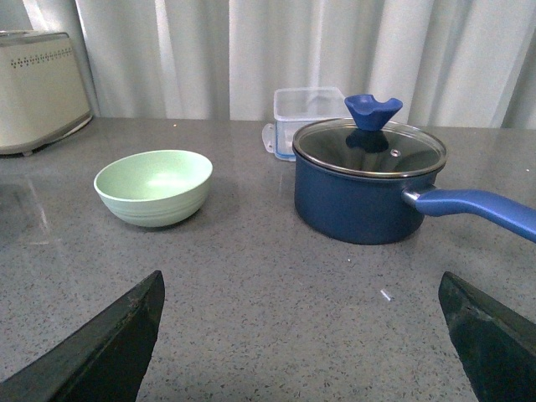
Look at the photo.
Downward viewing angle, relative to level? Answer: Approx. 31 degrees.
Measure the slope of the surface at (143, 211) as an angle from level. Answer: Approx. 74 degrees.
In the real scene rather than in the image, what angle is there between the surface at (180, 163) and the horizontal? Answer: Approx. 73 degrees.
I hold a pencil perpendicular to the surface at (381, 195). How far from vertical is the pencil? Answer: Approx. 85 degrees.
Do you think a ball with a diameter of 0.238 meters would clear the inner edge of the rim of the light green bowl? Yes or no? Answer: No.
